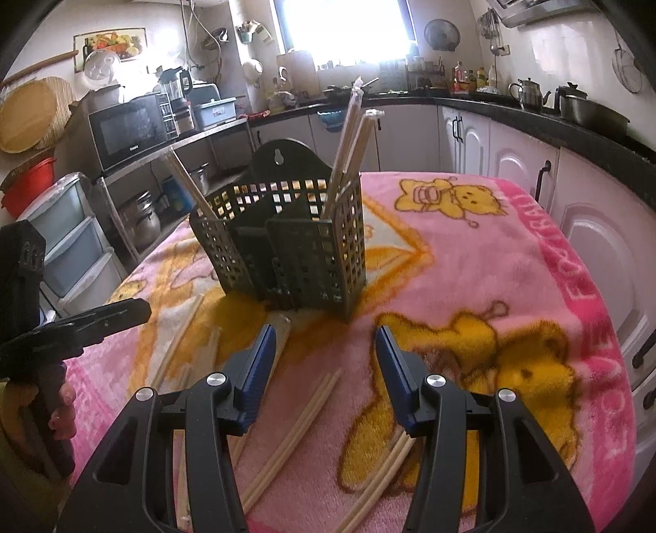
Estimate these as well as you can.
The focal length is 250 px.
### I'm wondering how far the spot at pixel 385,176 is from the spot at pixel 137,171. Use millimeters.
~1362 millimeters

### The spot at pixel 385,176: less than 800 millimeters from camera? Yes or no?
yes

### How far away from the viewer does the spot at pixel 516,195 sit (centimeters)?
~38.9 centimeters

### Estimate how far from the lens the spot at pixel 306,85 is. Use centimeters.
~167.0 centimeters

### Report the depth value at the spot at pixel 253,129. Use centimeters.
~151.3 centimeters

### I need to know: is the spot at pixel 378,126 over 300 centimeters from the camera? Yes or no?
no

